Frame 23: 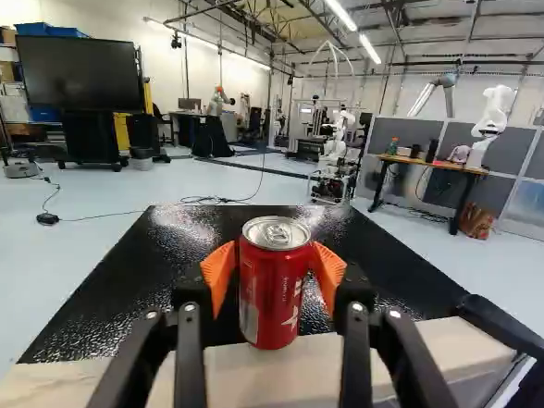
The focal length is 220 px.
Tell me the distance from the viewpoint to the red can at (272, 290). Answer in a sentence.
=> In camera coordinates, the red can at (272, 290) has a depth of 0.16 m.
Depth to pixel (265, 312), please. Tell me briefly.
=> The depth of pixel (265, 312) is 0.17 m.
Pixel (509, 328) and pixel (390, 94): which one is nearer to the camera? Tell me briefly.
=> Depth-wise, of pixel (509, 328) and pixel (390, 94), the nearer is pixel (509, 328).
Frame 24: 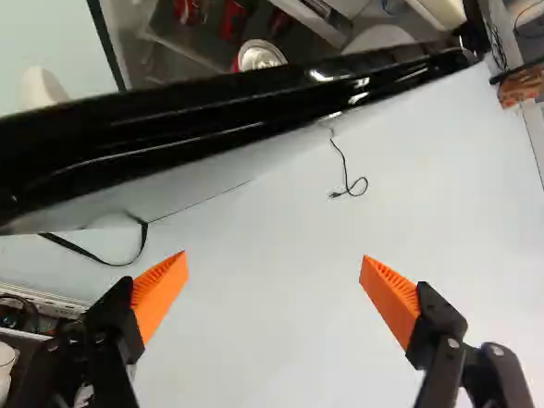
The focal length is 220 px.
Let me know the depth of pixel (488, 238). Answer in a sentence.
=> In this image, the depth of pixel (488, 238) is roughly 1.84 m.
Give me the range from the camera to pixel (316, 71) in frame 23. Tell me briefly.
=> The depth of pixel (316, 71) in frame 23 is 7.62 m.
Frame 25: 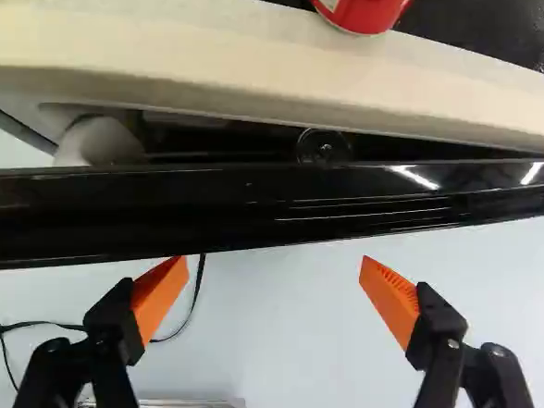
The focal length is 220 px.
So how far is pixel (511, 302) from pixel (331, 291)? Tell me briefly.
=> Going straight from pixel (511, 302) to pixel (331, 291) covers 1.01 m.
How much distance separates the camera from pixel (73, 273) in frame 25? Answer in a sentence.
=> The distance from the camera to pixel (73, 273) in frame 25 is 0.74 m.
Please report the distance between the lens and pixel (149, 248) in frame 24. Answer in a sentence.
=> The camera is separated from pixel (149, 248) in frame 24 by 0.80 m.
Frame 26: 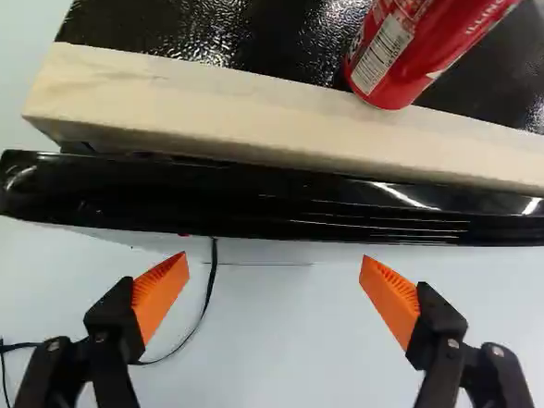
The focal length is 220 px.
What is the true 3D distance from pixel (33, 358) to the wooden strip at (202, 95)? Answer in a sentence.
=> A straight line from pixel (33, 358) to the wooden strip at (202, 95) would be 0.15 m long.
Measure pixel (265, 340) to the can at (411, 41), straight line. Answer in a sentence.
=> The 3D distance between pixel (265, 340) and the can at (411, 41) comes to 0.94 m.
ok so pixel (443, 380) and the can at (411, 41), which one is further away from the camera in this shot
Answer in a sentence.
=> Seen from the camera, of pixel (443, 380) and the can at (411, 41) the further one is the can at (411, 41).
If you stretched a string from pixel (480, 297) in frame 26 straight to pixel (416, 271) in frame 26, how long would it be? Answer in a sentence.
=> The segment joining pixel (480, 297) in frame 26 and pixel (416, 271) in frame 26 has a length of 0.38 m.
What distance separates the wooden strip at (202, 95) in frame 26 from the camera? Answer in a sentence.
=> The wooden strip at (202, 95) in frame 26 is at a depth of 0.14 m.
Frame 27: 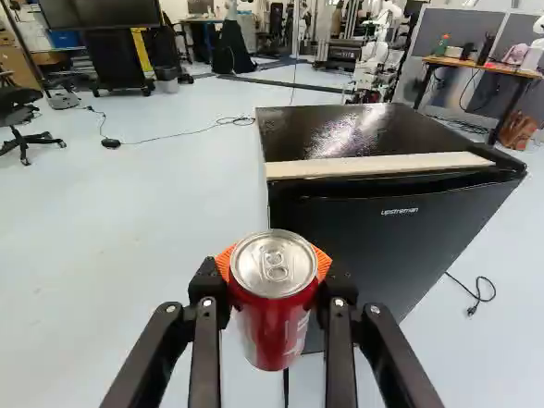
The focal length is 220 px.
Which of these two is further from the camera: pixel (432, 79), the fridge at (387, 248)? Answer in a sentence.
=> Between pixel (432, 79) and the fridge at (387, 248), the one lying at greater depth is pixel (432, 79).
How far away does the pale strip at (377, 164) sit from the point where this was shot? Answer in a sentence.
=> The camera depth at the pale strip at (377, 164) is 0.41 m.
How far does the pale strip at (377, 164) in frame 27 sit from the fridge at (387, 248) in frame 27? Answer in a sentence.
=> The distance separating the fridge at (387, 248) in frame 27 and the pale strip at (377, 164) in frame 27 is roughly 0.19 m.
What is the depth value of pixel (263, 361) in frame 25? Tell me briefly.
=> The camera depth at pixel (263, 361) in frame 25 is 0.82 m.
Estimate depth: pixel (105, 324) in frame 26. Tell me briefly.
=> Pixel (105, 324) in frame 26 is at a depth of 0.10 m.
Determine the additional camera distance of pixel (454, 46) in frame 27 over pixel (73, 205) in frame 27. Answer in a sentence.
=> Depth-wise, pixel (454, 46) in frame 27 exceeds pixel (73, 205) in frame 27 by 1.03 m.
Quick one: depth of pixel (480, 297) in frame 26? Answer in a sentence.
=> The camera is separated from pixel (480, 297) in frame 26 by 1.05 m.
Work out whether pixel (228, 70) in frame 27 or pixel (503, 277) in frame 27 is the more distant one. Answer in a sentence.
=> Of pixel (228, 70) in frame 27 and pixel (503, 277) in frame 27, the one with the larger depth is pixel (228, 70) in frame 27.
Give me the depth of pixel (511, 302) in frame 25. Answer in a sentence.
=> Judging by eye, pixel (511, 302) in frame 25 is 1.08 m from the camera.
